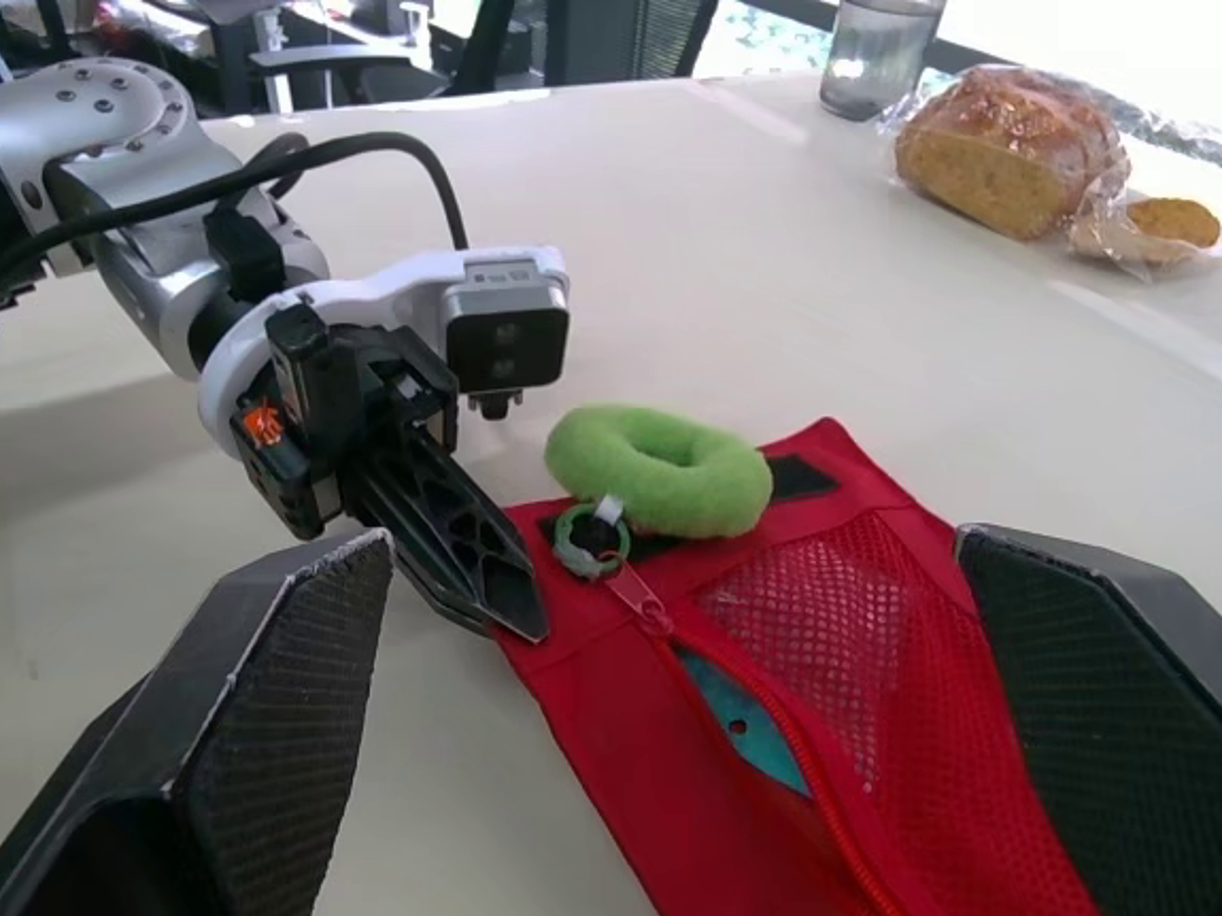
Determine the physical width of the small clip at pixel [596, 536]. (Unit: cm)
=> 2.4
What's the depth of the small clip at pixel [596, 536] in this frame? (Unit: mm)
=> 256
